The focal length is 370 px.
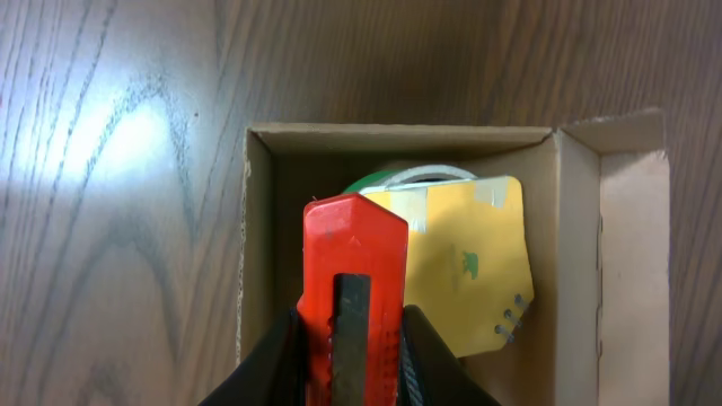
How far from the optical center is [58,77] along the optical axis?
0.737 ft

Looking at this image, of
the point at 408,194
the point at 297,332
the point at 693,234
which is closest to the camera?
the point at 297,332

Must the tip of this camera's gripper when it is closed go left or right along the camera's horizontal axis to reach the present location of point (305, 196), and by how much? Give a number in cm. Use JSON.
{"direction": "left", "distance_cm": 3.5}

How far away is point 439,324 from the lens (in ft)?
0.513

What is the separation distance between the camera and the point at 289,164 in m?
0.243

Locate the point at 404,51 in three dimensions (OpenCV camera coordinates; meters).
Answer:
(0.033, -0.105, 0.254)

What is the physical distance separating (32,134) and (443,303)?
10.29 inches

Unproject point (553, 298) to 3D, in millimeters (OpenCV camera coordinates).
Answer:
(88, 44, 164)

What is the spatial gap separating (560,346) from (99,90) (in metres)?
0.296

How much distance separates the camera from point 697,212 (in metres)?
0.291

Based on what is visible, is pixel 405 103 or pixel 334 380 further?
pixel 405 103

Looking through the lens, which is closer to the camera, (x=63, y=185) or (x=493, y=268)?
(x=493, y=268)

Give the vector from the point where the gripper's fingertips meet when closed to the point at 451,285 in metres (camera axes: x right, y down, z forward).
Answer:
(0.041, 0.002, 0.063)

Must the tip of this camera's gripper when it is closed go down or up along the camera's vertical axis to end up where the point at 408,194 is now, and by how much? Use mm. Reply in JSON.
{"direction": "up", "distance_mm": 38}

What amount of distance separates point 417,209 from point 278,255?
12.2 cm

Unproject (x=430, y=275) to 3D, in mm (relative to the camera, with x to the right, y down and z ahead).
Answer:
(31, 32, 156)

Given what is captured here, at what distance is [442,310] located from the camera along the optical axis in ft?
0.515

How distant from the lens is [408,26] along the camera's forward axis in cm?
25.4

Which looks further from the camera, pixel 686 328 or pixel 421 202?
pixel 686 328

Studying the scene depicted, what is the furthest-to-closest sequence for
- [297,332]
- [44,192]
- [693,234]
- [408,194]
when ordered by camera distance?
[693,234], [44,192], [408,194], [297,332]

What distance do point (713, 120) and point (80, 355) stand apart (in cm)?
49.2

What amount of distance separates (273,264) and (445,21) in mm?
204

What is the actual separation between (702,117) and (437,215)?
0.284 m

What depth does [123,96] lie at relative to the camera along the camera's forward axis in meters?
0.230

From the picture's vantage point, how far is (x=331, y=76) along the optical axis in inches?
9.74

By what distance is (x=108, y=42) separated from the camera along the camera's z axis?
0.228 m

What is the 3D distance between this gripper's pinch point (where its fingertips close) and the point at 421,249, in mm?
67
